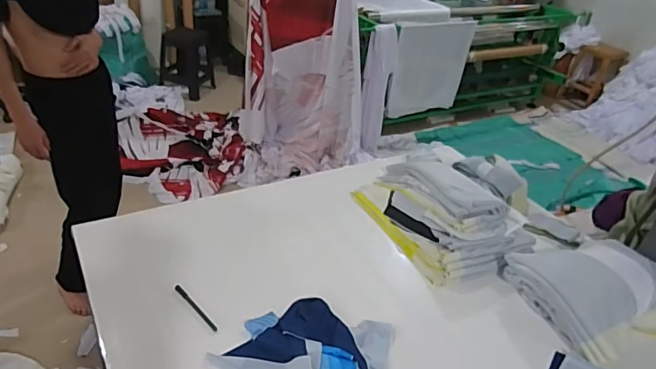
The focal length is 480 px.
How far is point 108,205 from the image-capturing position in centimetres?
197.6

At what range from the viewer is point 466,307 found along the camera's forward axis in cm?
107.0

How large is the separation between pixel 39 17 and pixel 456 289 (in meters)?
1.58

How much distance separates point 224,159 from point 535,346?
220.8 cm

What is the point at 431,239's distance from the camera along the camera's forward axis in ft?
3.85

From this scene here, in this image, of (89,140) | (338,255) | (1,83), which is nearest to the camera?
(338,255)

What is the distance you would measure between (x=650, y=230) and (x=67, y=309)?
6.718 ft

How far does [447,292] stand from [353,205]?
0.36 meters

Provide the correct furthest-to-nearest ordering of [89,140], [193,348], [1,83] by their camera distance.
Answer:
[89,140] → [1,83] → [193,348]

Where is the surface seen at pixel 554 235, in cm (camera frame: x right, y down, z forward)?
(60.1, 13.9, 133.1)

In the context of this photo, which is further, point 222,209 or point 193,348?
point 222,209

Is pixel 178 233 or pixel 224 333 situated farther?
pixel 178 233

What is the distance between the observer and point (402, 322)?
1.00 m

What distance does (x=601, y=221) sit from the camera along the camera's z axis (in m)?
1.52

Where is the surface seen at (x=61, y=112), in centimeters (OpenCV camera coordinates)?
(-98.8, -26.5, 171.8)

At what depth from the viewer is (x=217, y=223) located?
3.934ft

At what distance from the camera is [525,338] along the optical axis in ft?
3.35

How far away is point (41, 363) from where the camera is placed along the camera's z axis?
1.74 meters

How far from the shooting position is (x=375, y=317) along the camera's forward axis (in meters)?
1.01

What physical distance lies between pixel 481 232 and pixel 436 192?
0.501 feet

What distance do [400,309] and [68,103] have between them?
1.43 meters

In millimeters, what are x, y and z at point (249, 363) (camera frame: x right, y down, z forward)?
(-144, 329, 862)

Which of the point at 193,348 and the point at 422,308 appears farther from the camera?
the point at 422,308
